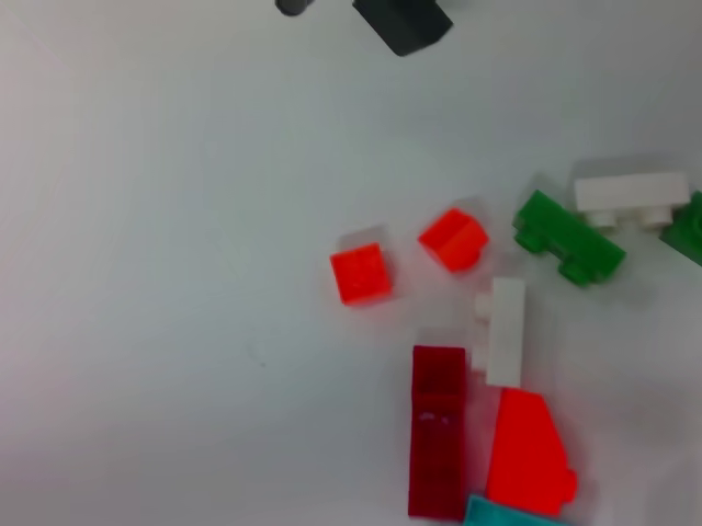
Say the depth of the surface at 353,392. Use m.
0.21
Estimate the camera's range to the surface at 295,26. Use m.
0.23
From this vantage point, how far off is the surface at 290,232 in m?
0.22
From this vantage point, how far off is the surface at 342,284 in m?
0.20
Calculate the distance from the surface at 306,301 to the surface at 342,284. Use m.
0.02
If I'm looking through this camera, how far away is the surface at 575,288 in m?
0.20
How far from the camera would you say the surface at 306,301 is in m?
0.21
does the surface at 43,32 sit further than 0.36 m away from the lens
True or false?
False
